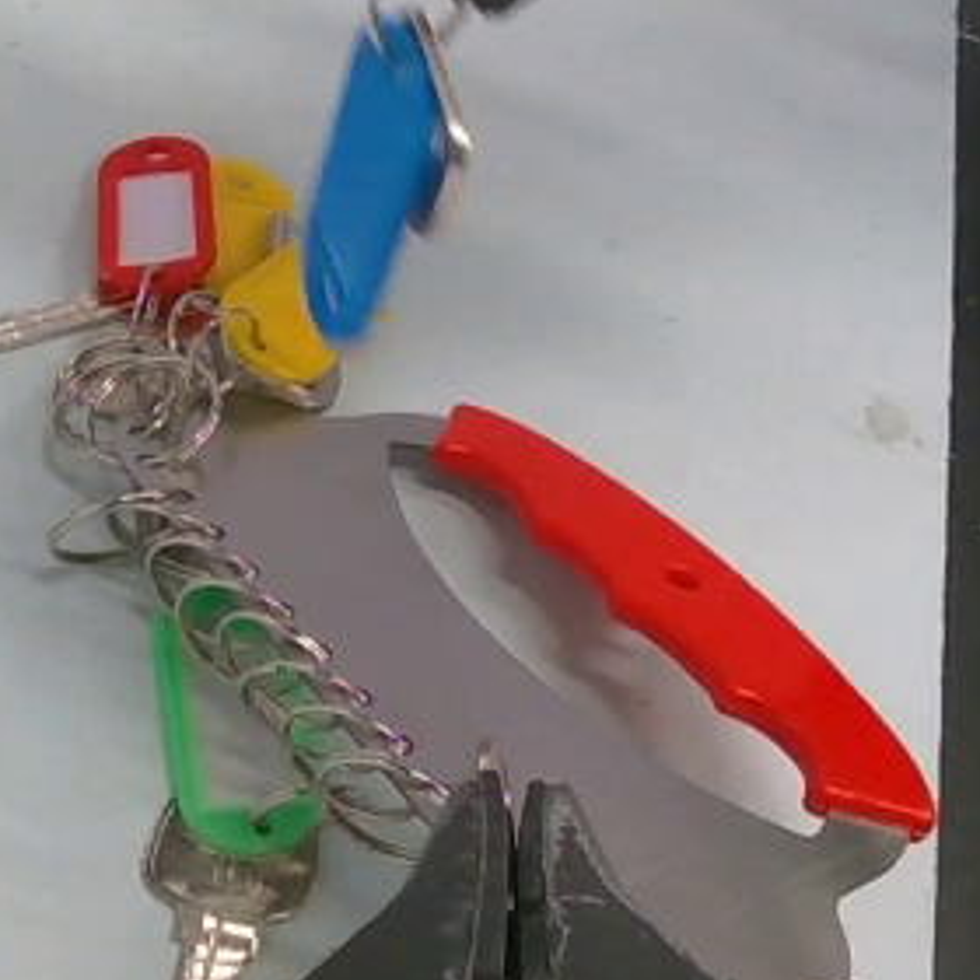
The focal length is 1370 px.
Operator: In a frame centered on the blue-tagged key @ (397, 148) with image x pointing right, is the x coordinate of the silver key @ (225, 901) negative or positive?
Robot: Negative.
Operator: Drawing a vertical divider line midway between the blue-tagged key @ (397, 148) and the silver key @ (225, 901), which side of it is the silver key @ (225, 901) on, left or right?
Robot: Left.
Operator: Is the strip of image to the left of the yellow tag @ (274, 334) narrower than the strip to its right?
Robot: Yes.
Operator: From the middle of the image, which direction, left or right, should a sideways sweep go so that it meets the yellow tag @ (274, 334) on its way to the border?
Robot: Left.
